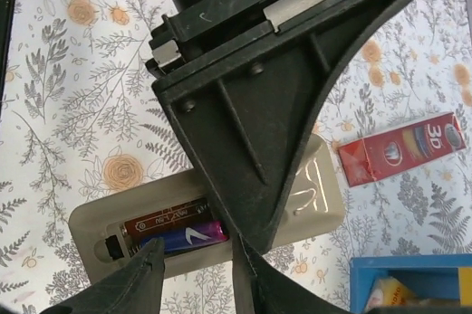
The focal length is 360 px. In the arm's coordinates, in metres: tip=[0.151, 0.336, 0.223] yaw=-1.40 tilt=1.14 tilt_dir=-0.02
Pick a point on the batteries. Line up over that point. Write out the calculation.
Batteries: pixel (175, 232)
Going straight down, the gripper lands at: (185, 248)
Error right in the image ~ -0.004 m
Error up in the image ~ 0.008 m
Image right, in the arm's axes = (cos(yaw), sin(yaw)) = (cos(-1.40), sin(-1.40)) = (0.170, -0.985)
Image up, in the arm's axes = (-sin(yaw), cos(yaw)) = (0.985, 0.170)
Move = error right * image right + error up * image up = -0.004 * (0.170, -0.985) + 0.008 * (0.985, 0.170) = (0.007, 0.005) m
Target = tip + move = (0.151, 0.336) + (0.007, 0.005) = (0.158, 0.341) m
Length of the move = sqrt(0.007**2 + 0.005**2) = 0.009 m
Lined up before the move (within 0.02 m)? 0.009 < 0.02, so yes
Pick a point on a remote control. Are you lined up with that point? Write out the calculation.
Remote control: pixel (310, 195)
Going straight down, the gripper lands at: (185, 248)
Error right in the image ~ 0.050 m
Error up in the image ~ 0.023 m
Image right, in the arm's axes = (cos(yaw), sin(yaw)) = (cos(-1.40), sin(-1.40)) = (0.170, -0.985)
Image up, in the arm's axes = (-sin(yaw), cos(yaw)) = (0.985, 0.170)
Move = error right * image right + error up * image up = 0.050 * (0.170, -0.985) + 0.023 * (0.985, 0.170) = (0.031, -0.045) m
Target = tip + move = (0.151, 0.336) + (0.031, -0.045) = (0.182, 0.291) m
Length of the move = sqrt(0.031**2 + (-0.045)**2) = 0.055 m
Lined up (within 0.02 m)? 0.055 >= 0.02, so no
